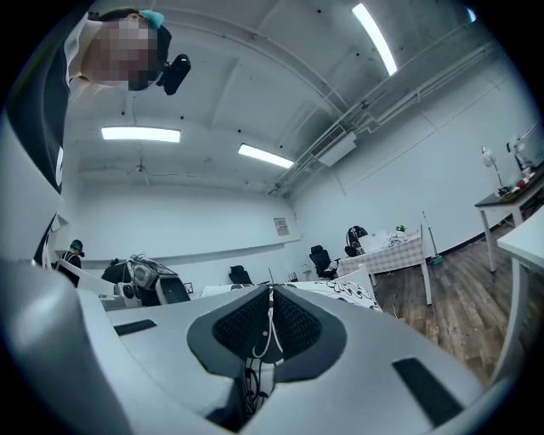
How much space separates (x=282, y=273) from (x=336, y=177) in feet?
9.45

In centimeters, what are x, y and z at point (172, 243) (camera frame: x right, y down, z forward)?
(-193.3, 42.9, 206.5)

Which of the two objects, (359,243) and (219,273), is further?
(219,273)

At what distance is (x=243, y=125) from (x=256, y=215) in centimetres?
213.9

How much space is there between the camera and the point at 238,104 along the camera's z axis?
5.590 ft

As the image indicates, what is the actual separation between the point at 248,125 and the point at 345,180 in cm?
255.5

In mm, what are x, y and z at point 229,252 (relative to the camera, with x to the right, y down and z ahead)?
(-979, 702, 2708)

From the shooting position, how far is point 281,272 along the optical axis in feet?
10.63

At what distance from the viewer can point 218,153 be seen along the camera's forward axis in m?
2.41

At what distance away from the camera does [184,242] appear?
220.0 centimetres

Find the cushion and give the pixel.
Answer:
(345,289)

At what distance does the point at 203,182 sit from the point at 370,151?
3.97 metres

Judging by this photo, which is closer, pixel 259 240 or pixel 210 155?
pixel 210 155

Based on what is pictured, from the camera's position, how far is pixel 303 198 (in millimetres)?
3954

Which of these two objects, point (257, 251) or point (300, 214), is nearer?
point (257, 251)

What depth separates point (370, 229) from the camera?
2500 mm

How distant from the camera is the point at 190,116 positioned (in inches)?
62.11

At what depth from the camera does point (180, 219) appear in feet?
7.58
